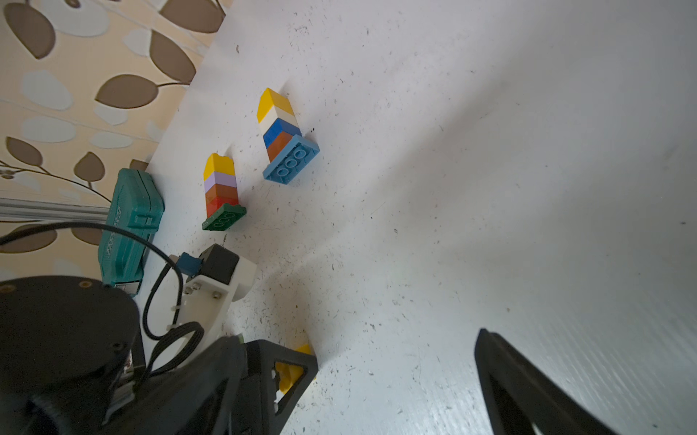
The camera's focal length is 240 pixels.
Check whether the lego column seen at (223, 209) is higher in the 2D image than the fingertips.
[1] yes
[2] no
[1] yes
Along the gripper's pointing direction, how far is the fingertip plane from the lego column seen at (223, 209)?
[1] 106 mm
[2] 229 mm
[2] 229 mm
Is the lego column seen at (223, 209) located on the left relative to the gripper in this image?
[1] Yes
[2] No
[1] Yes
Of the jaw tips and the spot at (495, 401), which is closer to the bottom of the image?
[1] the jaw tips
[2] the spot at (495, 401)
[2] the spot at (495, 401)
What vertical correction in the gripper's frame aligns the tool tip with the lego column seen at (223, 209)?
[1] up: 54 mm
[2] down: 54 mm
[2] down: 54 mm
